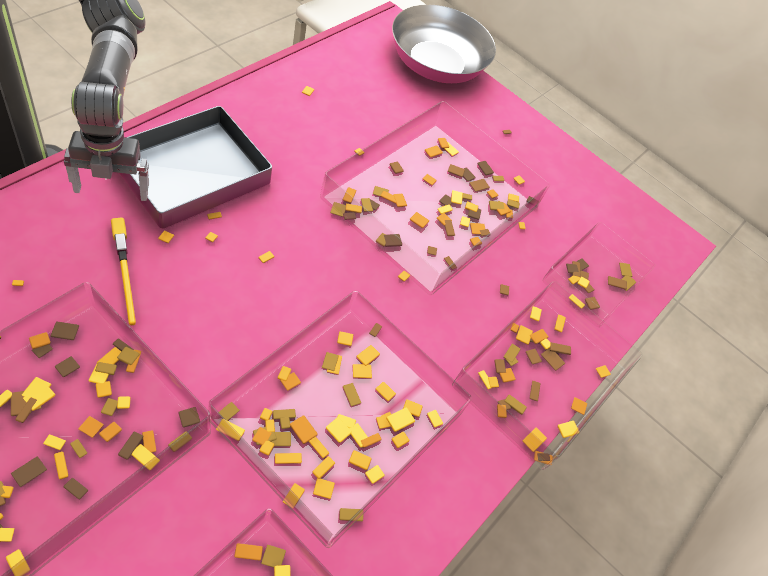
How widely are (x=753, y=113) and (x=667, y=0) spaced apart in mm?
595

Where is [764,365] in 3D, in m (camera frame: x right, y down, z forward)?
(1.494, 0.304, 2.695)

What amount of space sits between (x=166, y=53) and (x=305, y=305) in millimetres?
1953

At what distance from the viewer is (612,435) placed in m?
2.376

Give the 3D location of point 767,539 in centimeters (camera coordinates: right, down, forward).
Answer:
(95.4, 62.6, 170.8)

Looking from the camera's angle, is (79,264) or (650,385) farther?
(650,385)

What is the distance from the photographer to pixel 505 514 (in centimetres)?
213.9

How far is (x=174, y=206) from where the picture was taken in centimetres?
159.7

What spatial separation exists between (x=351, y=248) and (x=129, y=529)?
30.42 inches

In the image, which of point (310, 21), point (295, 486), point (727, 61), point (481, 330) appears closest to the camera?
point (295, 486)

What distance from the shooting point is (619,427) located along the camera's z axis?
240.0 cm

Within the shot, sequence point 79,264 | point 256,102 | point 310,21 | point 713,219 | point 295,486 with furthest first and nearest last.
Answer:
1. point 713,219
2. point 310,21
3. point 256,102
4. point 79,264
5. point 295,486

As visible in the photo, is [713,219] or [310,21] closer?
[310,21]

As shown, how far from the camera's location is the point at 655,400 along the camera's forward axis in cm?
249.5

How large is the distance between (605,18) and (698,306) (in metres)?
1.356

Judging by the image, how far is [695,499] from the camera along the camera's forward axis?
2305 millimetres

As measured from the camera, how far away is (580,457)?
7.557ft

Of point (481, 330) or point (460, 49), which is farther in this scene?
point (460, 49)

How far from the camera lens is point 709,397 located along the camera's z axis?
100.52 inches

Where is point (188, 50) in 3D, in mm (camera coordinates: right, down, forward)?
(-859, -1044, 3018)

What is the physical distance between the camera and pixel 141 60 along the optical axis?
9.588 ft

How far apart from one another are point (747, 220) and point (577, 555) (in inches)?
73.76

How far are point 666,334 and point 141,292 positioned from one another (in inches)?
80.08
